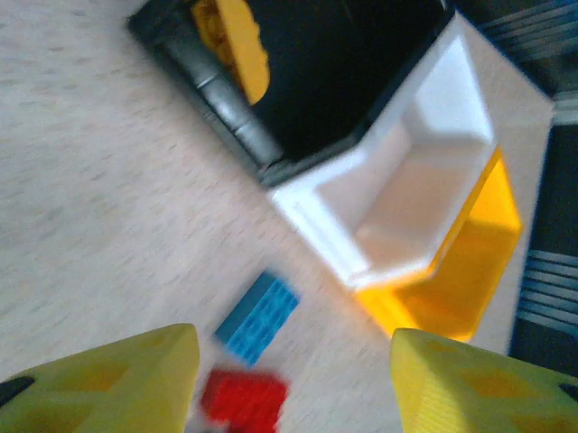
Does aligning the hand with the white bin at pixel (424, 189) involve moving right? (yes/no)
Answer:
yes
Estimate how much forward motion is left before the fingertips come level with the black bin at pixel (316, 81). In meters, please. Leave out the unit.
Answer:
0.226
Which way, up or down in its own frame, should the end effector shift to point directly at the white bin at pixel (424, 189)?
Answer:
down
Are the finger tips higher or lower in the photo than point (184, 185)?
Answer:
lower
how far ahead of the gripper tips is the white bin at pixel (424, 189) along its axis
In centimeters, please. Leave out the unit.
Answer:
22.5
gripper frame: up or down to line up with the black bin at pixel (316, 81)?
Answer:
up
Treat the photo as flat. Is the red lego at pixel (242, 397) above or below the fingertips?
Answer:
below
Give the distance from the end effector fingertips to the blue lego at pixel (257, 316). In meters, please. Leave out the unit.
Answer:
0.165
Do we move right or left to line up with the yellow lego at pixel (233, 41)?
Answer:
left
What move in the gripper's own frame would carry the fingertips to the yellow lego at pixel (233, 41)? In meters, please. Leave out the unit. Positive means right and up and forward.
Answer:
-0.036, 0.071, 0.154
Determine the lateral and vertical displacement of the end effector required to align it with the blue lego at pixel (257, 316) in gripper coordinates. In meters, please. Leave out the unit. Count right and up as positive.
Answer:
-0.026, -0.106
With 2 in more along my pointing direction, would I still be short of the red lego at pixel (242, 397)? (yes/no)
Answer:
yes
